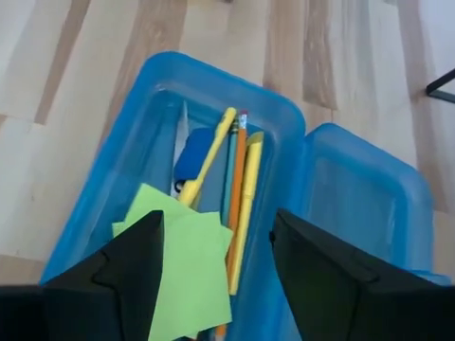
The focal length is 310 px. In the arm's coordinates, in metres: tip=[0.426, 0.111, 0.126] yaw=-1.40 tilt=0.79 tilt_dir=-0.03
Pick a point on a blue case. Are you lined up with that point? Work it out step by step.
Blue case: at (118, 170)
Where the gripper would land if lowered vertically: (175, 261)
Error right in the image: about -0.041 m
Error up in the image: about 0.070 m
Image right, in the arm's axes = (cos(yaw), sin(yaw)) = (cos(-1.40), sin(-1.40)) = (0.170, -0.985)
Image up, in the arm's axes = (-sin(yaw), cos(yaw)) = (0.985, 0.170)
Move = error right * image right + error up * image up = -0.041 * (0.170, -0.985) + 0.070 * (0.985, 0.170) = (0.062, 0.052) m
Target = tip + move = (0.426, 0.111) + (0.062, 0.052) = (0.488, 0.163) m
Distance to move = sqrt(0.062^2 + 0.052^2) = 0.081 m
Lined up (within 0.02 m)? 0.081 >= 0.02, so no
